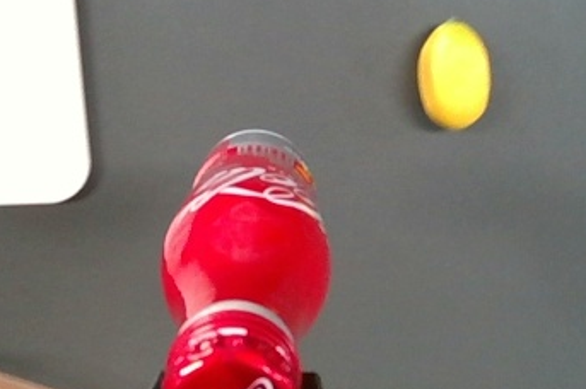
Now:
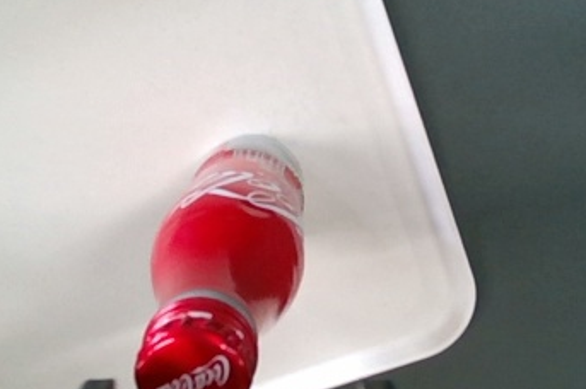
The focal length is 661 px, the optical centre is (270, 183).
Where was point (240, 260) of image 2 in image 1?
moved
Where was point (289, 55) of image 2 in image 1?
[13, 6]
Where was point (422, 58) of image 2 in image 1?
[90, 33]
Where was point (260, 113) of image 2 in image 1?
out of view
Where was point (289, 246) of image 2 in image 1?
moved
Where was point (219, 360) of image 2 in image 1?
moved
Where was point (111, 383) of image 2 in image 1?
on the gripper
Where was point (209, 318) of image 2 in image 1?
moved
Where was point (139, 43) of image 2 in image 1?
out of view
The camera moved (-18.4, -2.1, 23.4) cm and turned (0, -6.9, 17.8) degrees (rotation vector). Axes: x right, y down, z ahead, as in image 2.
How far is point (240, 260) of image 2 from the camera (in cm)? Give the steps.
In image 1: it moved, so can't triangulate
Estimated depth ≈ 20.1 cm
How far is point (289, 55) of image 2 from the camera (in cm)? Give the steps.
In image 1: (13, 6)
Lens distortion: small
With the camera's turn undone = (13, 6) rotated by (0, 6.9, -17.8) degrees = (60, 85)
Disparity in x = 60 - 289 = -229 px
Pixels from centre = 60 - 270 = -210 px
Depth = (focal length × move right - pixels from centre × move ahead) / disparity = (661 × (-18.4) - (-210) × 23.4) / (-229) = (-12162.4 - (-4914)) / (-229) = -7248.4 / (-229) = 31.7 cm
